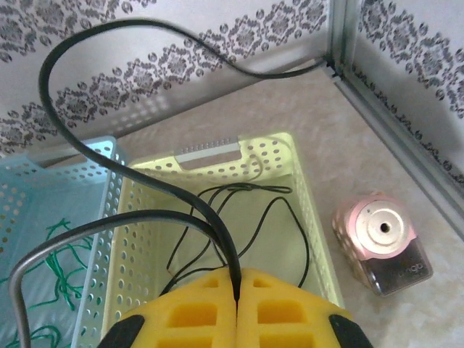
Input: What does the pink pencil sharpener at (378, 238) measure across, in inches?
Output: Around 2.6 inches, I'd say.
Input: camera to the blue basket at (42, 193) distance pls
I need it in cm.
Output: 45.7 centimeters or so.
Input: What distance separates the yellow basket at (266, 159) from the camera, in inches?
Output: Maybe 14.1 inches.
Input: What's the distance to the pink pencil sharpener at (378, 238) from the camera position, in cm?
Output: 24.5 centimeters from the camera.
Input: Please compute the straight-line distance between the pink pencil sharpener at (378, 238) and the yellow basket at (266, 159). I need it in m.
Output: Roughly 0.160 meters in a straight line.
